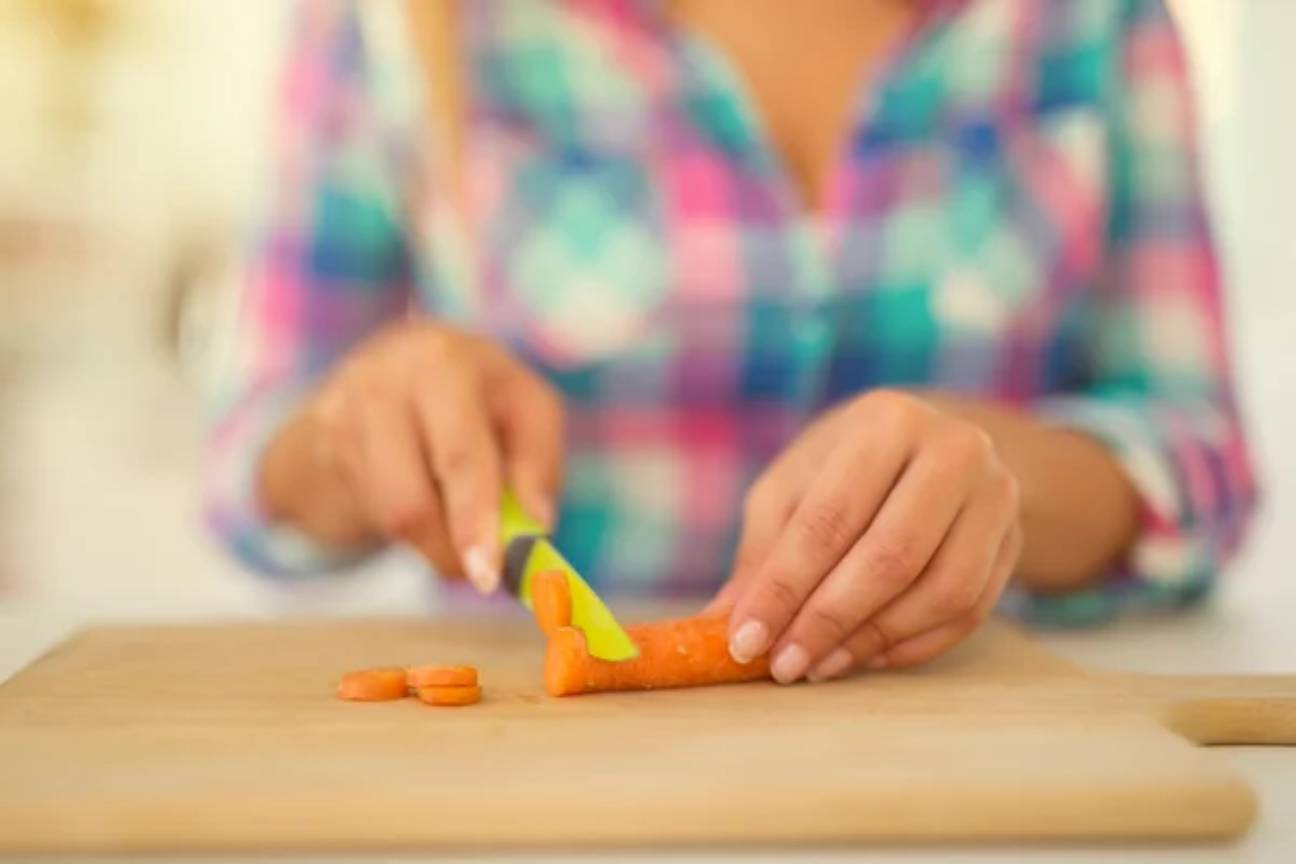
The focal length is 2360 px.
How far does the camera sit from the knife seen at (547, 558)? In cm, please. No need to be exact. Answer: ~75 cm.
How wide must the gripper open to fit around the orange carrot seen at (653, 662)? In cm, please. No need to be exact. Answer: ~2 cm.
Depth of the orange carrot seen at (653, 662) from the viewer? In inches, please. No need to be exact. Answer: ~28 in.
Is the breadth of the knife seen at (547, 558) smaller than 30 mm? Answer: Yes.
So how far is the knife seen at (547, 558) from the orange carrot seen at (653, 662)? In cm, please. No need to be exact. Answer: ~7 cm.
